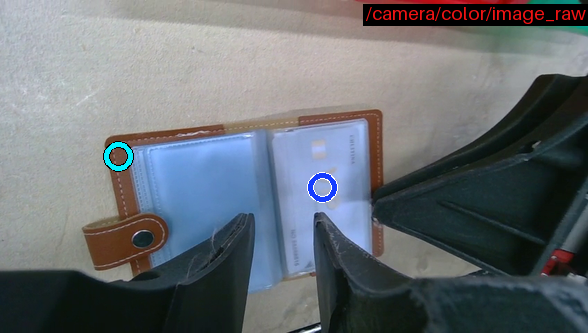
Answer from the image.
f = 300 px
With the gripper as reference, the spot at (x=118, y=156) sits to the left.
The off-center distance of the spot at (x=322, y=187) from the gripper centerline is 2.3 cm to the right.
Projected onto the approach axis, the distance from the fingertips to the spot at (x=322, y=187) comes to 3.4 cm.
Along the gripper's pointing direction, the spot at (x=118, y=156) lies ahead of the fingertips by 2.2 cm.
